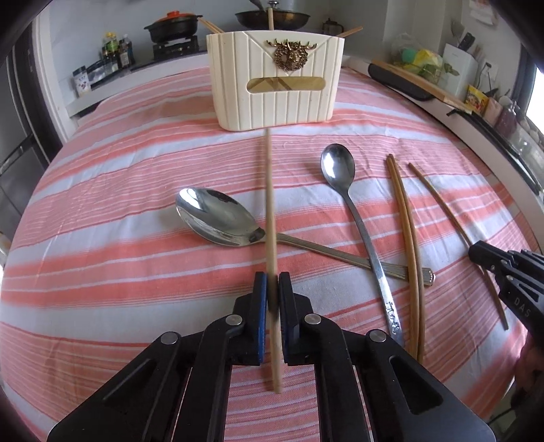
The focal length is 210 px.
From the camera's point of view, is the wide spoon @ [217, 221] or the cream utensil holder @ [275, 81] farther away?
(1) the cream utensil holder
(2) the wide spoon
1
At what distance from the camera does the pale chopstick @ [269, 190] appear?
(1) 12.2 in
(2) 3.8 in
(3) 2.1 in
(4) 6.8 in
4
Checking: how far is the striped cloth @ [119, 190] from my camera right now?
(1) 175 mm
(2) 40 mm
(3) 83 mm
1
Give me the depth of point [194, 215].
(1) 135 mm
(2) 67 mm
1
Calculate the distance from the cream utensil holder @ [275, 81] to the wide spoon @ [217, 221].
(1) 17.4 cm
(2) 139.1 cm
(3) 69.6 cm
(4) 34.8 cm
1
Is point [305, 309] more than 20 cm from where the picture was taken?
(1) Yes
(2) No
2
